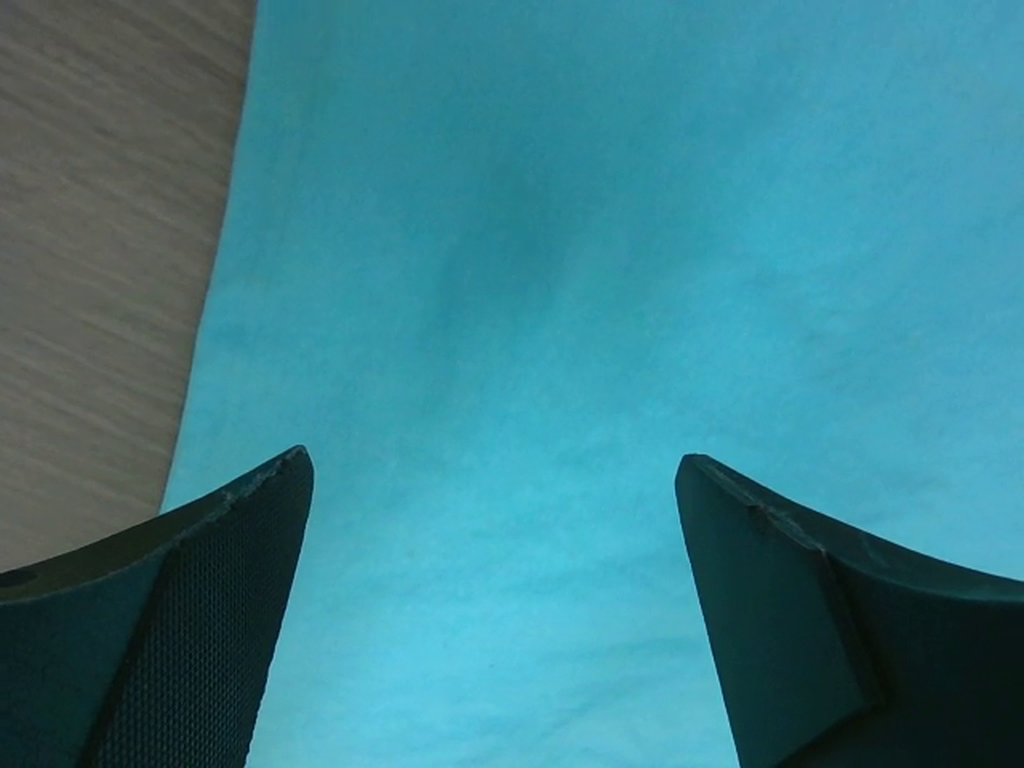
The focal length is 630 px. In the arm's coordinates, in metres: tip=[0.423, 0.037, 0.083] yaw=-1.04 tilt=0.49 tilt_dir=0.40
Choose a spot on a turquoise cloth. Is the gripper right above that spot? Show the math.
Turquoise cloth: pixel (552, 247)
Where the gripper would land: (486, 360)
Gap right in the image: about 0.021 m
Gap up in the image: about 0.038 m
Image right, in the arm's axes = (cos(yaw), sin(yaw)) = (cos(-1.04), sin(-1.04)) = (0.506, -0.862)
Image up, in the arm's axes = (-sin(yaw), cos(yaw)) = (0.862, 0.506)
Move = gap right * image right + gap up * image up = 0.021 * (0.506, -0.862) + 0.038 * (0.862, 0.506) = (0.043, 0.001) m
Target = tip + move = (0.423, 0.037) + (0.043, 0.001) = (0.466, 0.038) m
Distance to move = sqrt(0.043^2 + 0.001^2) = 0.043 m
Lined up (within 0.02 m)? 0.043 >= 0.02, so no
